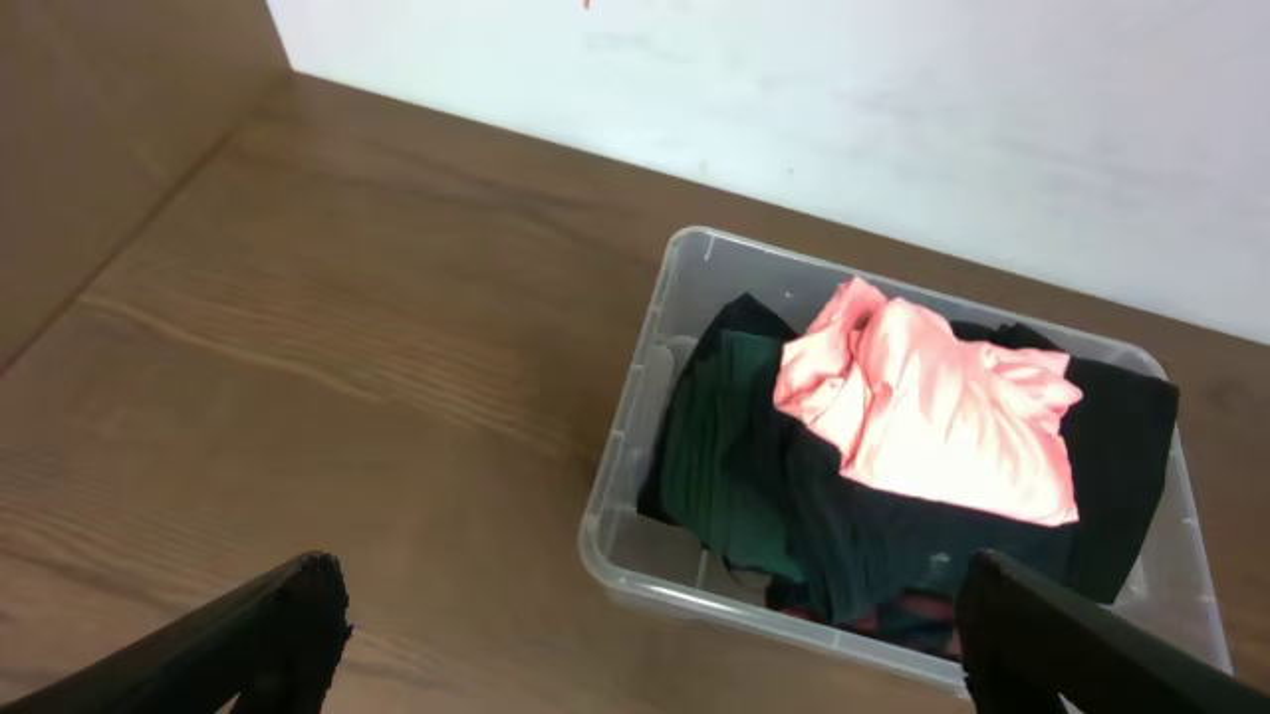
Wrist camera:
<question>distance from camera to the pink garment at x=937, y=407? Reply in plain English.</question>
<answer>Maybe 0.383 m.</answer>
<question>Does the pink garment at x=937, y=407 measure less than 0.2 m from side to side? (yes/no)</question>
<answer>yes</answer>
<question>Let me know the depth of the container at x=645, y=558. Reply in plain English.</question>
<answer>I'd estimate 0.496 m.</answer>
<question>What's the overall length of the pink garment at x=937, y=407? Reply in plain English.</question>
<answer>Around 0.183 m, longest side.</answer>
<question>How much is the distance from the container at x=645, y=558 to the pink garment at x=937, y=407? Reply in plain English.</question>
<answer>Estimated: 0.241 m.</answer>
